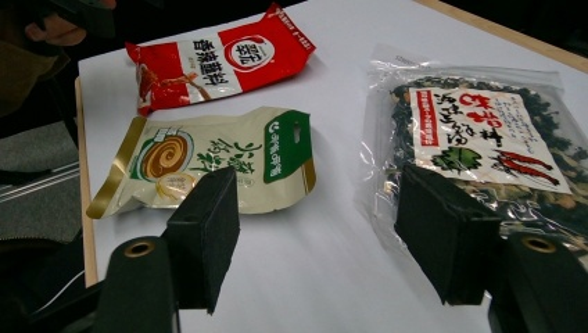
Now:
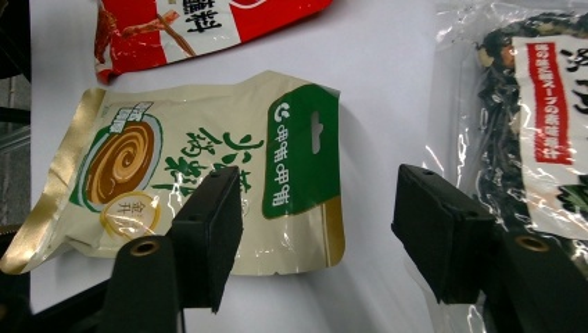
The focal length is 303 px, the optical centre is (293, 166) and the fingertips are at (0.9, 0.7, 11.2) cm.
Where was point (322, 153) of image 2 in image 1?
[301, 142]
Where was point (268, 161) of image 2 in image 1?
[266, 154]
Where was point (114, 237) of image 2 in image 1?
[164, 198]
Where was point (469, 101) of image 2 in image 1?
[386, 120]
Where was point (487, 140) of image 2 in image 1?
[395, 137]
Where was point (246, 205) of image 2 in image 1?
[253, 180]
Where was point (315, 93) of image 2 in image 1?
[295, 114]
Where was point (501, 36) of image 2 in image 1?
[403, 87]
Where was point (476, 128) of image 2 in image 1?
[389, 132]
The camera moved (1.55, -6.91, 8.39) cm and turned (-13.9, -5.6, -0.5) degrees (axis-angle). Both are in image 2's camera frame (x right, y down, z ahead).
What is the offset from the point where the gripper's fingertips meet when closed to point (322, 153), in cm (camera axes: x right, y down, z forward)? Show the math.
Same point in image 1: (301, 142)
Lens distortion: small
Corrected for the turn = (301, 142) rotated by (13.9, 5.6, 0.5) degrees = (333, 65)
Shift in y = 65 − 153 = -88 px
Pixels from centre = 65 − 166 = -101 px
Depth = (focal length × move down − pixels from centre × move ahead) / shift = (303 × (-6.91) − (-101) × 8.39) / (-88) = (-2093.73 − (-847.39)) / (-88) = -1246.34 / (-88) = 14.2 cm
Right of the camera = (x − centre x) × depth / focal length = (322 − 293) × 14.2 / 303 = 1.4 cm
Down from the camera = (y − centre y) × depth / focal length = (153 − 166) × 14.2 / 303 = -0.6 cm
From the fingertips = (right, down, depth) − fingertips = (1.4, -0.6, 14.2) − (0.9, 0.7, 11.2) = (0.5, -1.3, 3.0) cm
Between the fingers? no
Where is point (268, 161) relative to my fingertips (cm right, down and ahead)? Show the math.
Same point in image 1: (266, 154)
Lens distortion: small
Corrected for the turn = (266, 154) rotated by (13.9, 5.6, 0.5) degrees = (296, 78)
Shift in y = 78 − 161 = -83 px
Pixels from centre = 78 − 166 = -88 px
Depth = (focal length × move down − pixels from centre × move ahead) / shift = (303 × (-6.91) − (-88) × 8.39) / (-83) = (-2093.73 − (-738.32)) / (-83) = -1355.41 / (-83) = 16.3 cm
Right of the camera = (x − centre x) × depth / focal length = (268 − 293) × 16.3 / 303 = -1.3 cm
Down from the camera = (y − centre y) × depth / focal length = (161 − 166) × 16.3 / 303 = -0.3 cm
From the fingertips = (right, down, depth) − fingertips = (-1.3, -0.3, 16.3) − (0.9, 0.7, 11.2) = (-2.2, -1.0, 5.1) cm
Between the fingers? no
